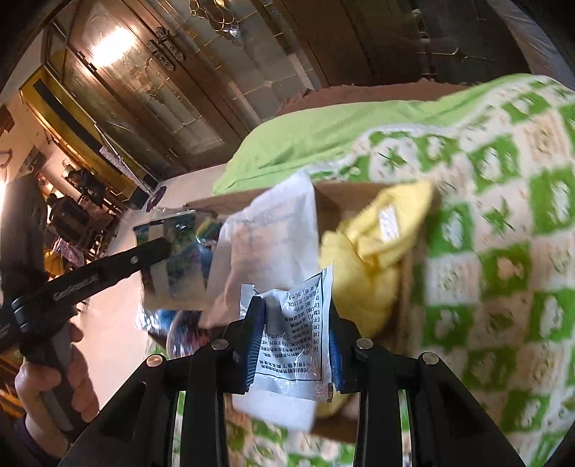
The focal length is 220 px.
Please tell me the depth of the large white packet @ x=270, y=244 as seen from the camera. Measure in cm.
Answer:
approximately 17.0 cm
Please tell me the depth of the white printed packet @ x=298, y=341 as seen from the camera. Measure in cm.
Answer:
approximately 9.9 cm
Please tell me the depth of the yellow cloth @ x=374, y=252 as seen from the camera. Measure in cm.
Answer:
approximately 13.2 cm
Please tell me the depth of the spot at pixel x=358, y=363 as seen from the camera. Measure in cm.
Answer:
approximately 7.0 cm
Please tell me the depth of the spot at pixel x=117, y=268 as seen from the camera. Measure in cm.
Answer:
approximately 13.6 cm
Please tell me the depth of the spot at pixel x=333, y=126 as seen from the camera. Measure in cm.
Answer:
approximately 23.7 cm
